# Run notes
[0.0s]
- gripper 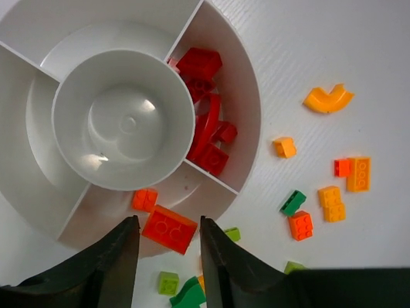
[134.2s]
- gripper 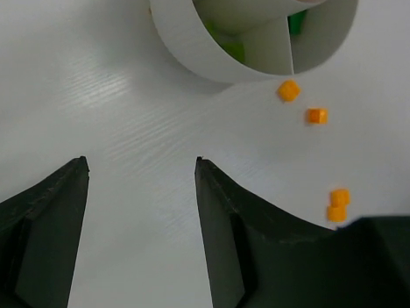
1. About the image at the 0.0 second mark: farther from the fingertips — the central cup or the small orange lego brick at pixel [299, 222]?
the small orange lego brick
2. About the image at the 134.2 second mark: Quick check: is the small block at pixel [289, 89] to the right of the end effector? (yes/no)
yes
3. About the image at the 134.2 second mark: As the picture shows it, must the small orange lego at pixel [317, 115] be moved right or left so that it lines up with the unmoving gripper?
left
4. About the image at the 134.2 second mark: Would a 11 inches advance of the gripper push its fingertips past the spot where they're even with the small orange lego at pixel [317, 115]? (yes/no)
yes
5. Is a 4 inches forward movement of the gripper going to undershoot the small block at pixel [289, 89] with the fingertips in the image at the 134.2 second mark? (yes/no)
yes
